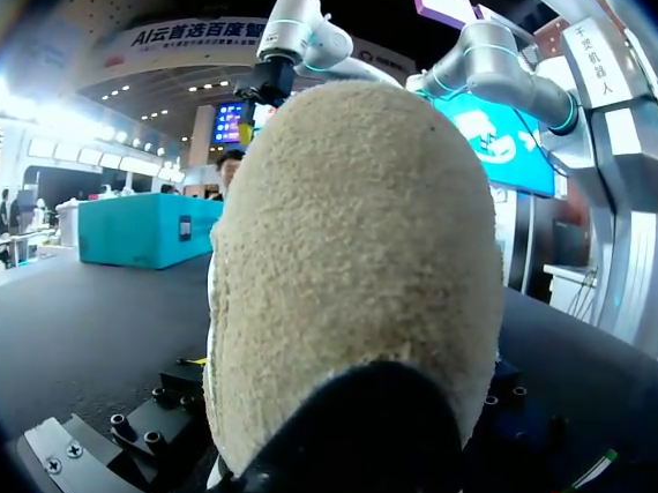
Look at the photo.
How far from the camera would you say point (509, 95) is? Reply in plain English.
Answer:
0.30 metres from the camera.
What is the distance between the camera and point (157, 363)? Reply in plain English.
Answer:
I'd say 0.13 metres.
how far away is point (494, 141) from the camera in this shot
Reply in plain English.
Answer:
Looks like 1.28 metres.
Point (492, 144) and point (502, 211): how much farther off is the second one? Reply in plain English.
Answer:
It's 0.49 metres farther away.
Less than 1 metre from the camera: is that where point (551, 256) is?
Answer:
No
